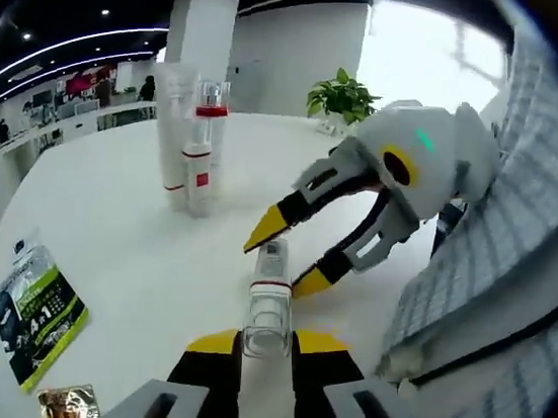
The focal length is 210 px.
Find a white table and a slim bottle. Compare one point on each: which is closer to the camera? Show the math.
White table: pixel (120, 250), depth ≈ 19.3 cm
Slim bottle: pixel (267, 299), depth ≈ 12.0 cm
Depths: 12.0 < 19.3
Answer: slim bottle
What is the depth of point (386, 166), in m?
0.113
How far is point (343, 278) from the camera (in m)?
0.209
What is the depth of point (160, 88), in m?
0.174
